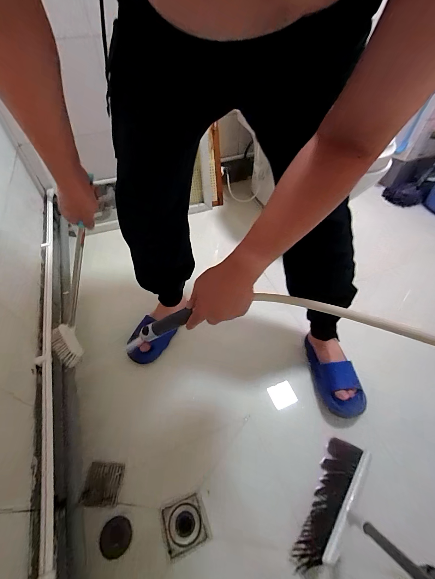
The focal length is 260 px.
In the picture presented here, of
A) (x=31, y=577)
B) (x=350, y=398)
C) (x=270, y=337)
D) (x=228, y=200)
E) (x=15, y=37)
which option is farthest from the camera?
(x=228, y=200)

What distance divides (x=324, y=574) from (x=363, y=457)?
0.26m

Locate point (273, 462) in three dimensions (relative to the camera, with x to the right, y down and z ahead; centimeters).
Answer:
(16.9, 51.8, 76.9)

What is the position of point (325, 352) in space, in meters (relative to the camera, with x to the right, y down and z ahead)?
(0.354, 0.206, 0.839)

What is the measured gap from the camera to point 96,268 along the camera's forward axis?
933 millimetres

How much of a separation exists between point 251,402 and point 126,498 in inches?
18.89

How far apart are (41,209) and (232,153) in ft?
3.39

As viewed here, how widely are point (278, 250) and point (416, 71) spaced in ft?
0.69

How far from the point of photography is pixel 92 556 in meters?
0.57

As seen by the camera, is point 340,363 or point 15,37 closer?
point 15,37

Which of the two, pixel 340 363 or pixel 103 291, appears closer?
pixel 340 363

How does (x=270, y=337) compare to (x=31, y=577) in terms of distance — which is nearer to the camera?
(x=31, y=577)

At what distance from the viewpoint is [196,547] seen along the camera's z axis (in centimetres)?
60.0

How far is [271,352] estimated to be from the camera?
39.20 inches

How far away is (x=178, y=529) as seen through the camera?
620mm

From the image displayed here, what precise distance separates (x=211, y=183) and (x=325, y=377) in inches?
43.49

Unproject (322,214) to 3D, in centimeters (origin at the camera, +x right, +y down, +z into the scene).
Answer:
(14.7, -10.5, 35.9)

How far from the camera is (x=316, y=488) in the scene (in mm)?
669

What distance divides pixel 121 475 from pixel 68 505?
0.14 m

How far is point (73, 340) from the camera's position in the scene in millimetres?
714

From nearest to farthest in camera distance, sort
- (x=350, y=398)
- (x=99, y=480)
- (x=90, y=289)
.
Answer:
(x=99, y=480) < (x=350, y=398) < (x=90, y=289)

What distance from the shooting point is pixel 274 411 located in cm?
88.3

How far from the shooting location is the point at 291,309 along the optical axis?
100.5 centimetres
